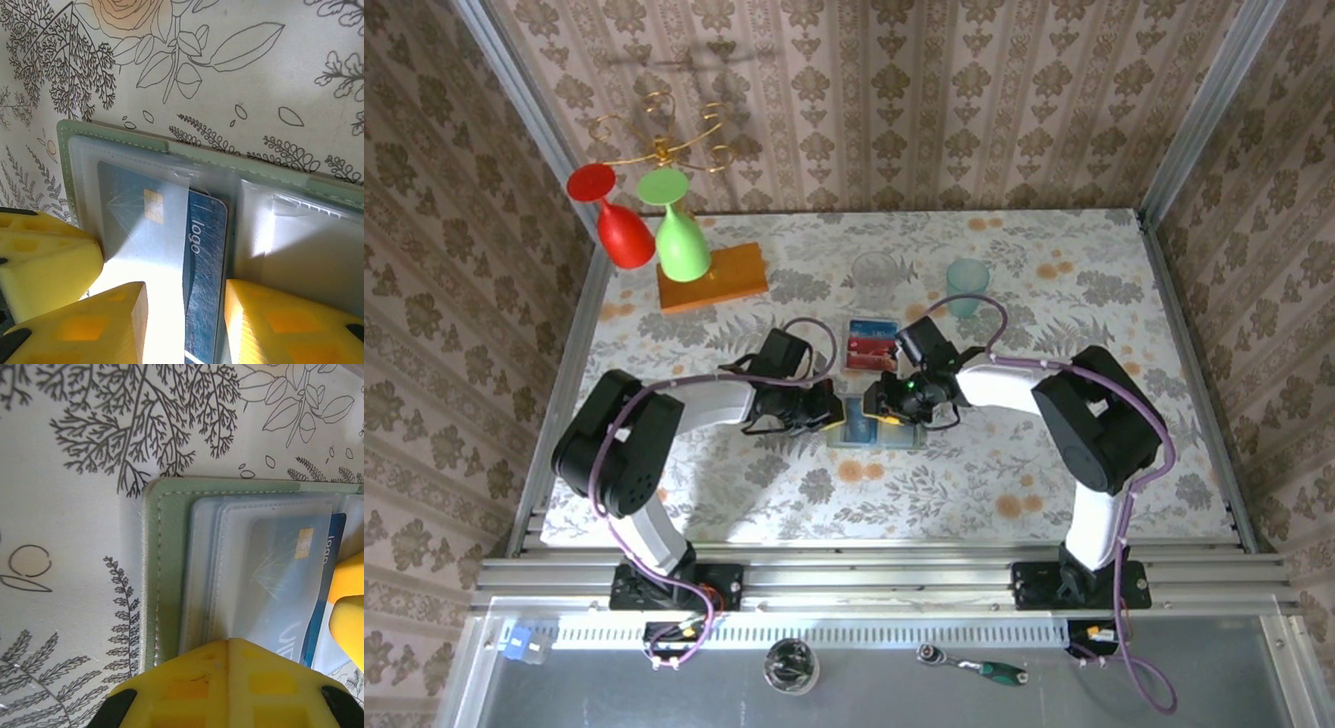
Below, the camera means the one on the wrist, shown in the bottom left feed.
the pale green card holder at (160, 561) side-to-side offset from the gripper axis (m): left: 0.018
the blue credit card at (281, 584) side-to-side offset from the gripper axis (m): right: 0.019
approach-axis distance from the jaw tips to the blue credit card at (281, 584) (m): 0.021
